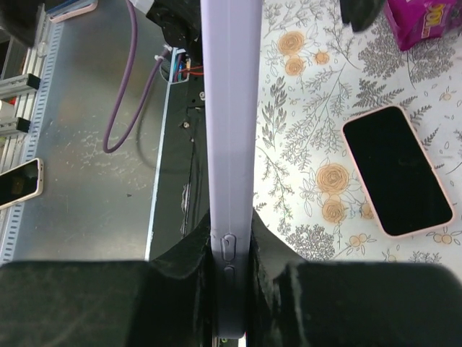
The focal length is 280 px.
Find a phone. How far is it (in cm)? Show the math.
Location: (406, 195)
Endpoints: (370, 111), (422, 231)
Span in pixels = √((422 - 370)² + (231 - 111)²) = 131 px
True span ≈ 14.9 cm
Distance from the camera = focal length × true span / span in pixels = 280 × 14.9 / 131 = 31.8 cm
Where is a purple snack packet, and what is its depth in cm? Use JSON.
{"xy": [416, 21], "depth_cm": 30.3}
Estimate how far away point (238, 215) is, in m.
0.079
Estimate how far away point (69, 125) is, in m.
0.582
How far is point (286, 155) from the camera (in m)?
0.389
